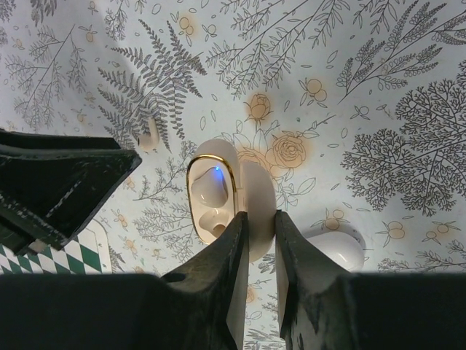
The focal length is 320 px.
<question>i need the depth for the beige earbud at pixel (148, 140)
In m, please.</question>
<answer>Relative to the camera, the beige earbud at pixel (148, 140) sits at a depth of 0.298m.</answer>
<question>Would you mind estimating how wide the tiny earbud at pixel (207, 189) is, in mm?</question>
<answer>A grasp on the tiny earbud at pixel (207, 189) requires a jaw opening of about 15mm.</answer>
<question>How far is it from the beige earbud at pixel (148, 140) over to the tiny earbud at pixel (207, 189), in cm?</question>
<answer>The estimated distance from the tiny earbud at pixel (207, 189) to the beige earbud at pixel (148, 140) is 18.3cm.</answer>
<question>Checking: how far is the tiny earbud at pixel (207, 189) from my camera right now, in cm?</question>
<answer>The camera sees the tiny earbud at pixel (207, 189) at a depth of 14.2cm.</answer>
